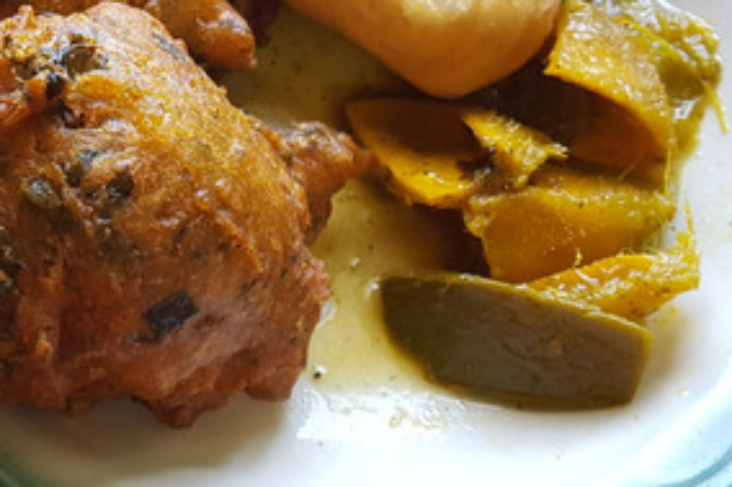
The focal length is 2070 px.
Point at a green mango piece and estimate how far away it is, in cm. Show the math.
Pixel: (514, 341)
Edge pixels: (382, 305), (640, 374)
Span in the image = sqrt((640 - 382)^2 + (374 - 305)^2) = 267 px
Physical span: about 5.0 cm
Depth = focal length * physical span / span in the image = 2070 * 5.0 / 267 = 38.8 cm
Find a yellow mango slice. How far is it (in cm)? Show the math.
Pixel: (563, 222)
Edge pixels: (475, 235), (674, 204)
Span in the image = sqrt((674 - 475)^2 + (235 - 204)^2) = 201 px
Physical span: about 3.9 cm
Depth = focal length * physical span / span in the image = 2070 * 3.9 / 201 = 40.2 cm
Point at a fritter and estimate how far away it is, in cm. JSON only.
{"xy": [99, 225], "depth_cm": 34.0}
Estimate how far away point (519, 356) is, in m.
0.385
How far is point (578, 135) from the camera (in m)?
0.415
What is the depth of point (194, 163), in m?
0.348
